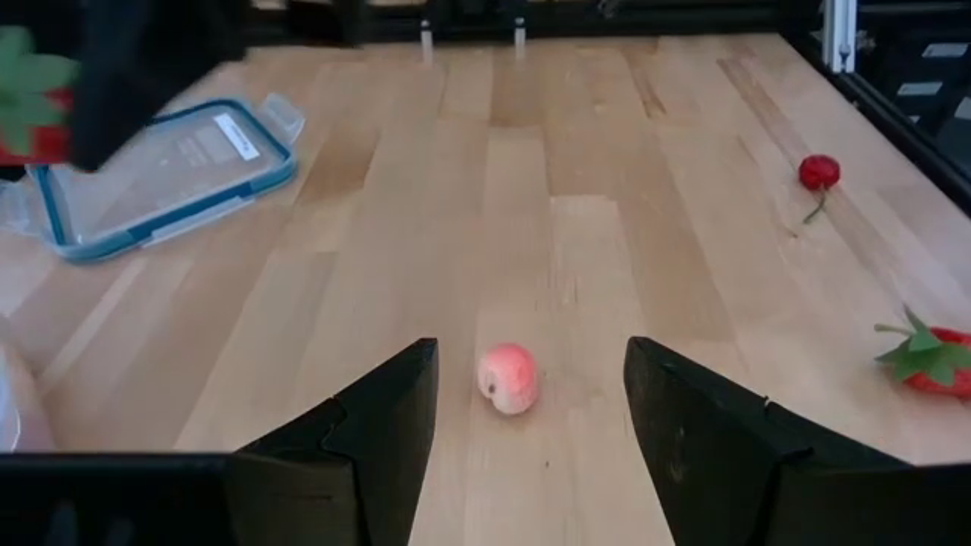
- Which horizontal direction in the camera image points from the small pink fruit located at (x=510, y=376) toward the flat blue-rimmed lid: left or right?
= left
- If the small pink fruit located at (x=510, y=376) and the flat blue-rimmed lid were towed in a line straight toward the camera, would the small pink fruit located at (x=510, y=376) be in front?
= yes
- If the flat blue-rimmed lid tows the small pink fruit located at (x=510, y=376) behind it, which way is the pair heading in the image, right or left?
= left
